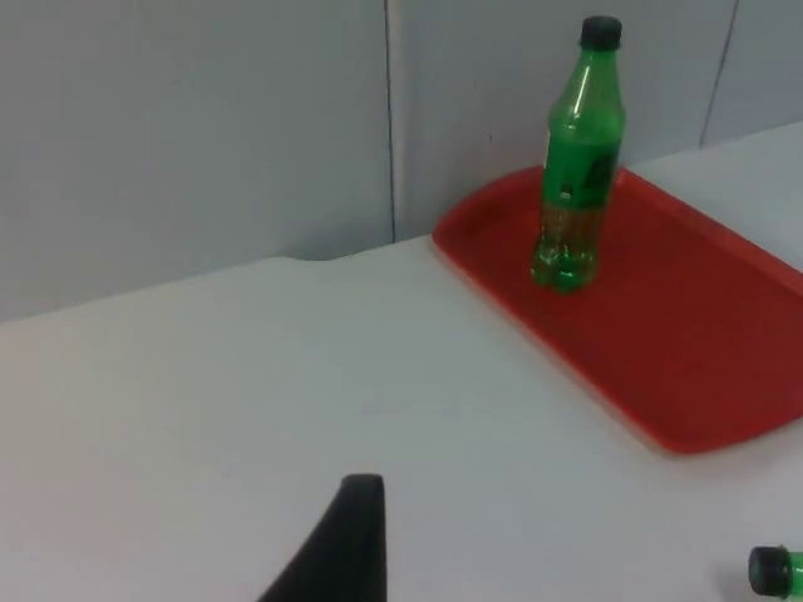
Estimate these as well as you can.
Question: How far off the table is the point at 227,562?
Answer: Its height is 0.0 centimeters.

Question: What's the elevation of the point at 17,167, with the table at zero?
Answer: Its height is 14.7 centimeters.

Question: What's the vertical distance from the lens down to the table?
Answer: It's 45.6 centimeters up.

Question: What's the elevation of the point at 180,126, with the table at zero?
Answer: It's 15.5 centimeters up.

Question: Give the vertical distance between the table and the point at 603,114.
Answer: It's 17.7 centimeters up.

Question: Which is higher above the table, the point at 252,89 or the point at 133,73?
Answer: It's the point at 133,73.

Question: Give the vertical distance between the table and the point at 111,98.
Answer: Its height is 18.9 centimeters.

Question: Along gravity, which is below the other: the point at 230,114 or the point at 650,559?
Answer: It's the point at 650,559.

